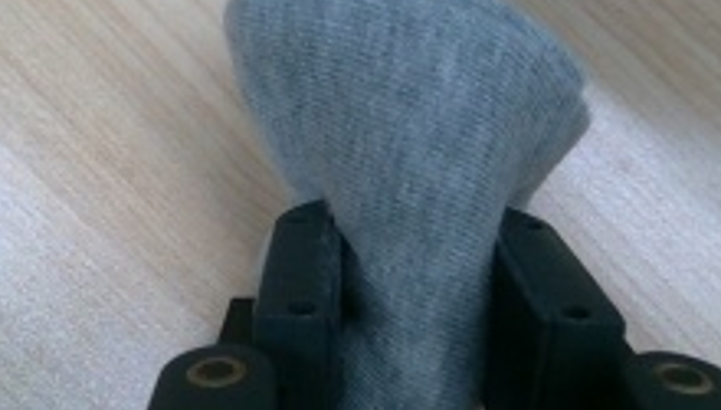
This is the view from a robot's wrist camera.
- Which of these is closer to the viewer: point x=14, y=155 or the grey knitted cloth at x=411, y=123?
A. the grey knitted cloth at x=411, y=123
B. point x=14, y=155
- A
- Is point x=552, y=293 more in the foreground than point x=165, y=323?
A. Yes
B. No
- A
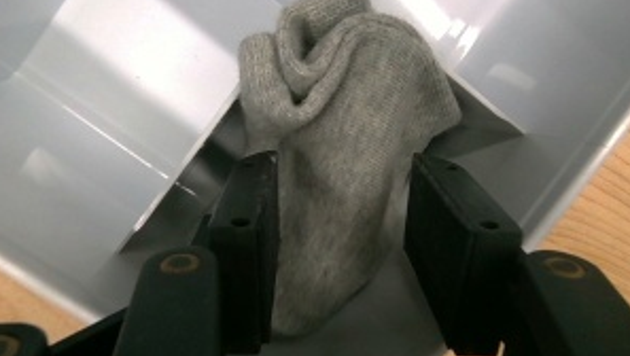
- Which of these is closer to the viewer: point x=457, y=22 or point x=24, y=5?
A. point x=457, y=22
B. point x=24, y=5
- B
- Is point x=107, y=5 more in the foreground than point x=448, y=261?
A. No
B. Yes
- A
